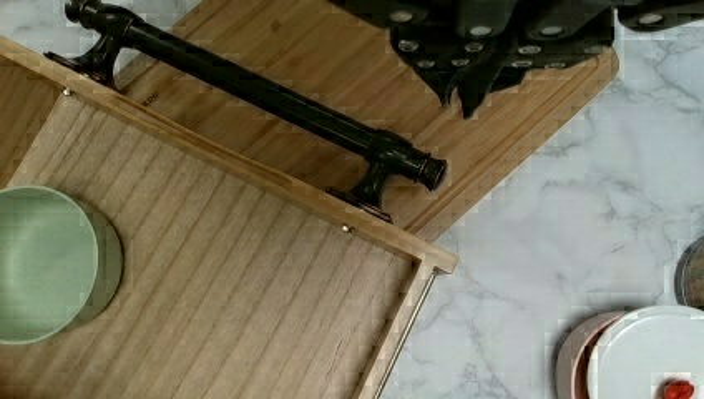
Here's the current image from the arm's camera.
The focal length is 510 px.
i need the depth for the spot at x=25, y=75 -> Roughly 39.8 centimeters from the viewpoint.
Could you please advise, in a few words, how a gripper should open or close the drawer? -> Grip the bar and move it gently.
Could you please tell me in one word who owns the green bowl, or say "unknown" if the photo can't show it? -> Unknown
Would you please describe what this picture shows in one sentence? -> A wooden drawer with a dark bar handle holds a round green container, with a wooden board beneath it on a marbled surface, a black gripper at the top and some round dishes at the lower right.
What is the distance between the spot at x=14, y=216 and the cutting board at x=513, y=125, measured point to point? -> About 41.5 centimeters.
